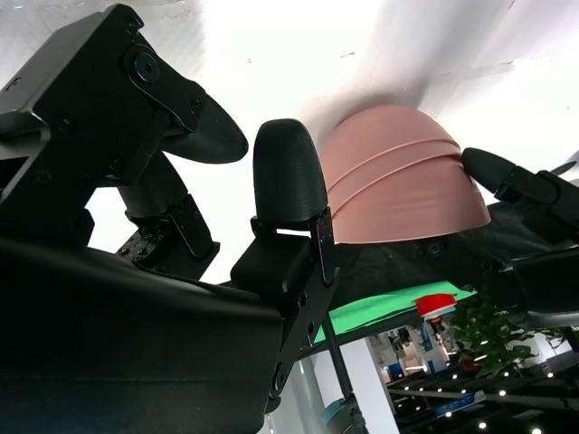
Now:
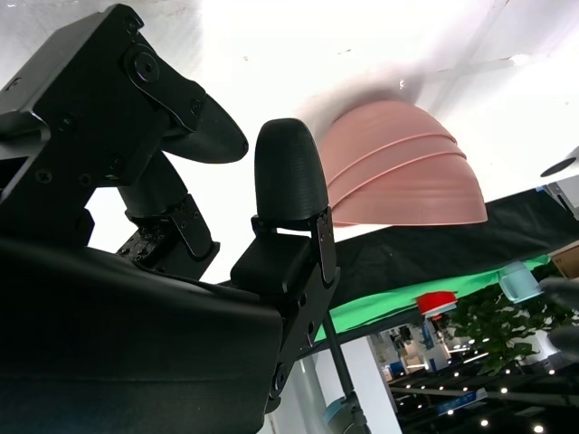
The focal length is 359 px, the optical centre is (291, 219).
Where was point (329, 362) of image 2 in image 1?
[328, 363]
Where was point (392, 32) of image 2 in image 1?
[395, 35]
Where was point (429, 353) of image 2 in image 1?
[427, 355]
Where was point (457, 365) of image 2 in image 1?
[455, 367]
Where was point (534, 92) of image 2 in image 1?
[535, 96]
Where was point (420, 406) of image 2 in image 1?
[418, 408]
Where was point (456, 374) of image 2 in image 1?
[454, 377]
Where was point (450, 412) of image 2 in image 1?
[449, 414]
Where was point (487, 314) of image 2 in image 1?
[486, 316]
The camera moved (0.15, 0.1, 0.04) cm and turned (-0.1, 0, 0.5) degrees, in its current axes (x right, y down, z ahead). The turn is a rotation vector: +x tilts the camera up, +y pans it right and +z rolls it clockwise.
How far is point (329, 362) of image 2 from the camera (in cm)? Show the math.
Same point in image 1: (328, 363)
Lens distortion: small
With the camera's turn undone = (328, 363) rotated by (0.1, 0, -0.5) degrees = (329, 362)
Disparity in x = 329 − 329 = 0 px, too small to triangulate
Depth by eye ≈ 182.4 cm
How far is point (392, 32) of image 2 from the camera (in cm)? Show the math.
Same point in image 1: (395, 35)
Lens distortion: small
With the camera's turn undone = (395, 35) rotated by (0.1, 0, -0.5) degrees = (393, 33)
Disparity in x = 393 − 392 = 1 px, too small to triangulate
Depth by eye ≈ 23.5 cm
